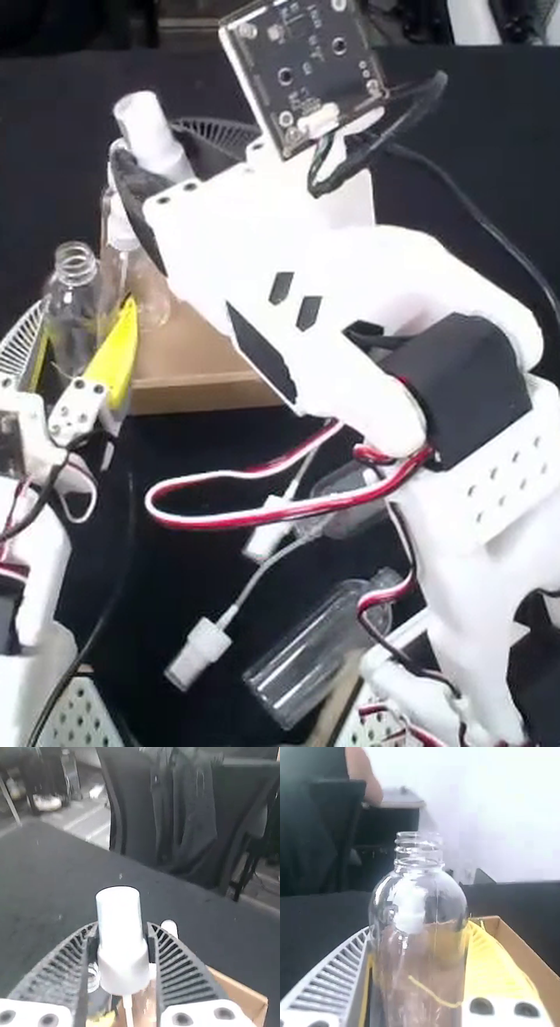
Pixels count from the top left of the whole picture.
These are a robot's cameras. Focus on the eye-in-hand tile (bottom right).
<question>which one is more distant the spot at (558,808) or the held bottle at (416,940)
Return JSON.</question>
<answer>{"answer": "spot at (558,808)"}</answer>
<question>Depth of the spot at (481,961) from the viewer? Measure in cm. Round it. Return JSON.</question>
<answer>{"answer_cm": 10}</answer>
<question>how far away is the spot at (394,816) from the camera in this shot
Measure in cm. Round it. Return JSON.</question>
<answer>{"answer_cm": 157}</answer>
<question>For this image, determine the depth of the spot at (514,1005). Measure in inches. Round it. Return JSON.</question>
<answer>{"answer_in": 3}</answer>
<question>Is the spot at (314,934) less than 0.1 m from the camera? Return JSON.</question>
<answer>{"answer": false}</answer>
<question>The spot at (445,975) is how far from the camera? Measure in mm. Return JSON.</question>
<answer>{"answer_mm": 104}</answer>
